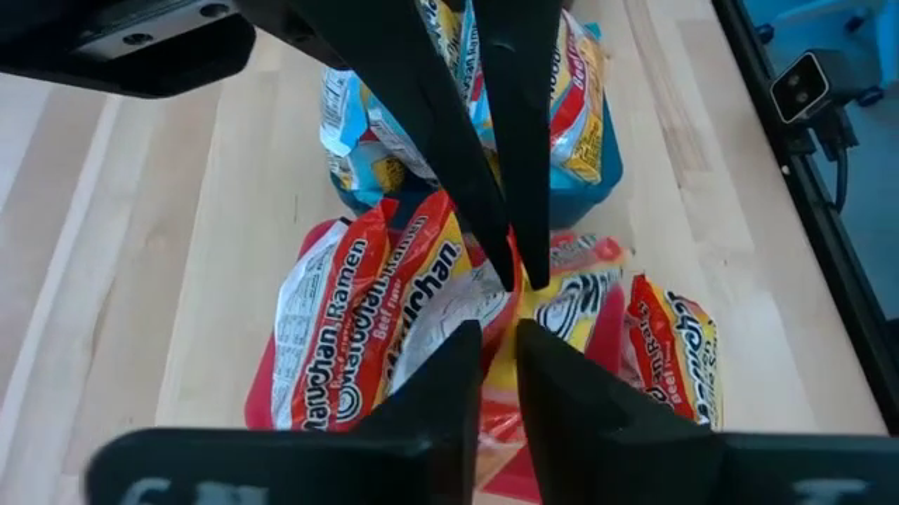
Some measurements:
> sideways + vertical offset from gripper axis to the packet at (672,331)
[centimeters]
9.9 right; 5.8 down
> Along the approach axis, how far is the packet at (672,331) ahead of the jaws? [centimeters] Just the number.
10.5
